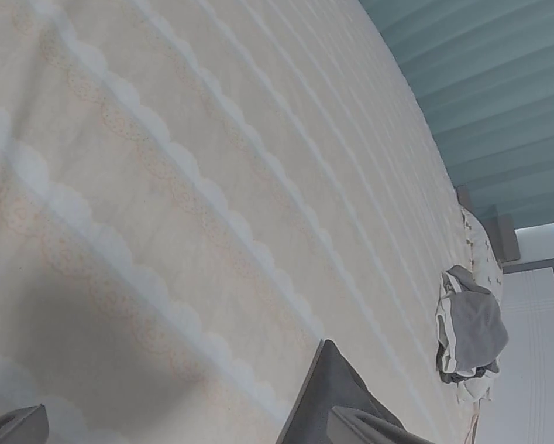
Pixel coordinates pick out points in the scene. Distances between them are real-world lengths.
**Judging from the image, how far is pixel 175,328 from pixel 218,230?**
It's about 6.8 cm.

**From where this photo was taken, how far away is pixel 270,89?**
Estimated at 28.8 cm.

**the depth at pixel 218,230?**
I'd say 19.0 cm.

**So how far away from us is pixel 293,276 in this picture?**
The depth is 24.0 cm.

